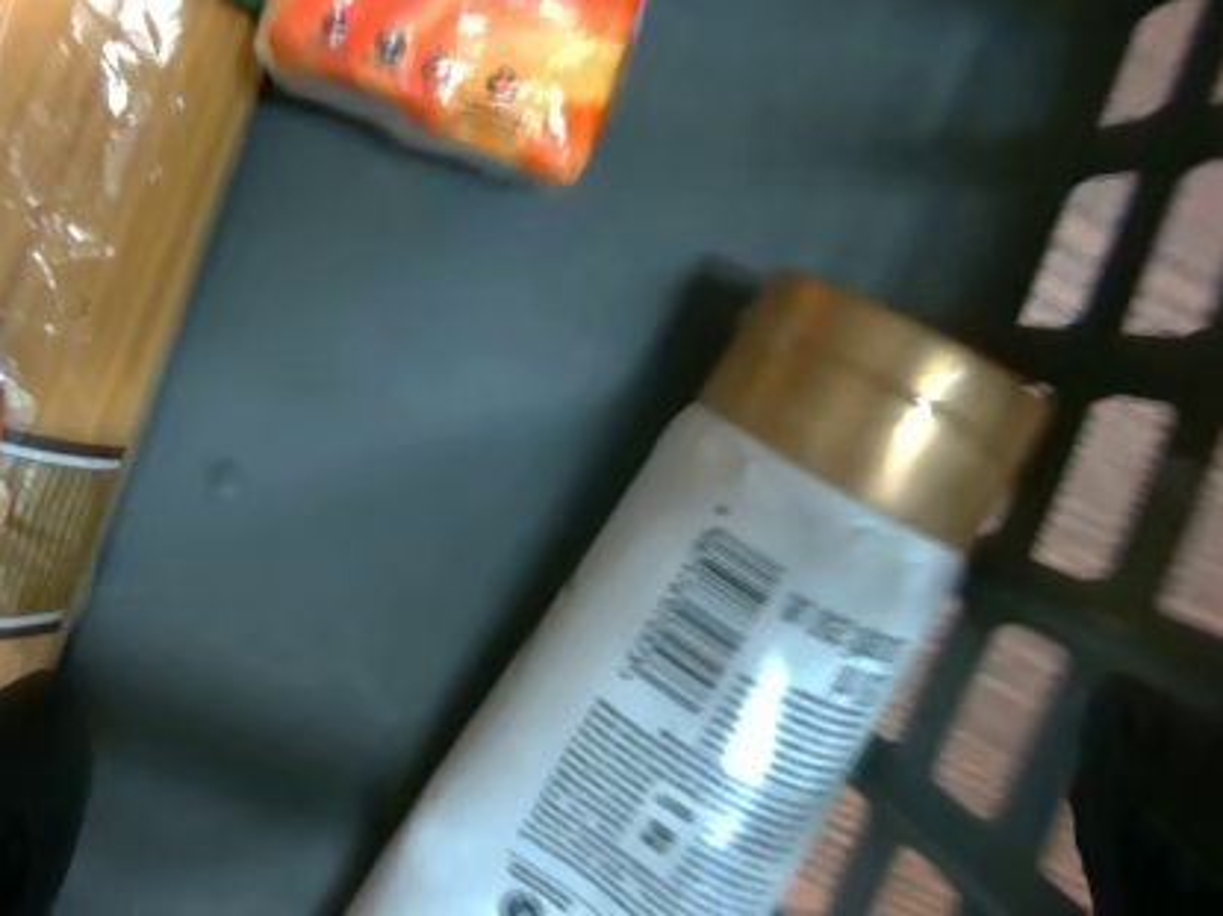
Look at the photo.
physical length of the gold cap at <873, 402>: 1.8 inches
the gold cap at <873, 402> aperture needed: 1.0 inches
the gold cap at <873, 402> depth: 5.4 inches
